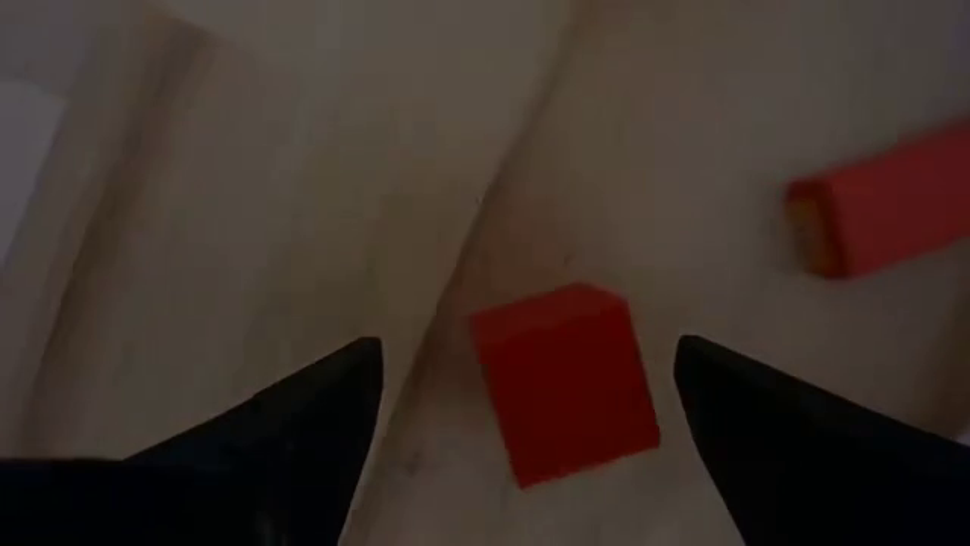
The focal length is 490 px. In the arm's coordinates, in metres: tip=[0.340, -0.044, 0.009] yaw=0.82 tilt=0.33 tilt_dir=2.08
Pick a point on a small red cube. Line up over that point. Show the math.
Small red cube: at (556, 349)
Spot straight below the gripper: (533, 363)
Gap right in the picture ≈ 0.001 m
Gap up in the picture ≈ 0.006 m
Picture right, in the arm's axes = (cos(yaw), sin(yaw)) = (cos(0.82), sin(0.82)) = (0.682, 0.731)
Picture up, in the arm's axes = (-sin(yaw), cos(yaw)) = (-0.731, 0.682)
Move = gap right × picture right + gap up × picture up = 0.001 × (0.682, 0.731) + 0.006 × (-0.731, 0.682) = (-0.004, 0.005) m
Goal = tip + move = (0.340, -0.044) + (-0.004, 0.005) = (0.336, -0.039) m
Length of the move = √((-0.004)² + 0.005²) = 0.006 m
Lined up before moving (within 0.02 m)? 0.006 < 0.02, so yes
